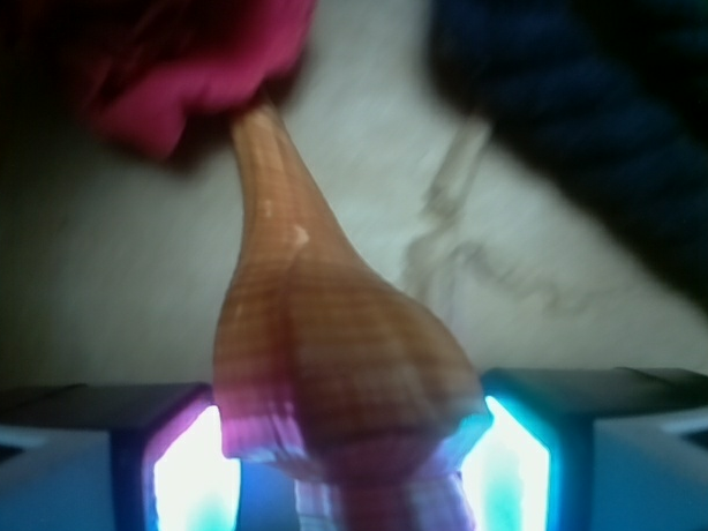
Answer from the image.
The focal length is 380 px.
Tell me how far into the scene the surface at (x=429, y=178) sits, measured from the camera. [centimetres]
7.0 cm.

Tell me how far into the scene the surface at (x=452, y=312) sits, measured from the camera. [centimetres]
6.9 cm.

Tell me how far into the scene the surface at (x=543, y=36) sits, measured from the camera. [centimetres]
5.3 cm.

Tell me how far into the scene the surface at (x=187, y=212) sits, measured from the camera. [centimetres]
6.9 cm.

Tell me how far into the scene the surface at (x=84, y=181) sits, measured from the camera. [centimetres]
6.8 cm.

Tell me how far into the scene the surface at (x=181, y=300) sits, measured from the camera. [centimetres]
6.7 cm.

Depth of the surface at (x=92, y=268) from the viewer, in centimetres?
6.7 cm.

Can you measure the surface at (x=543, y=36) to the surface at (x=187, y=212), in centimetres?
6.4 cm.

